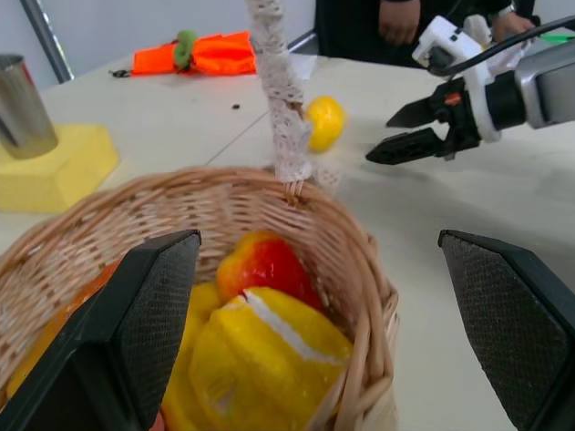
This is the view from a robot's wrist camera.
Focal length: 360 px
The real-world distance between the surface at [184, 84] and the surface at [223, 402] is approximately 56 cm.
Of the surface at [124, 271] and the surface at [352, 261], the more distant from the viewpoint is the surface at [352, 261].
The real-world distance between the surface at [316, 57] and the surface at [352, 261] is approximately 61 cm.
Out of the surface at [223, 402] and the surface at [184, 84], the one further from the camera is the surface at [184, 84].
The depth of the surface at [258, 345] minus the depth of the surface at [547, 394] comes out to 11 cm.
From the look of it, the surface at [316, 57] is 69 cm from the camera.
The 3D distance between the surface at [124, 271] and the surface at [547, 394] comes to 8 cm.
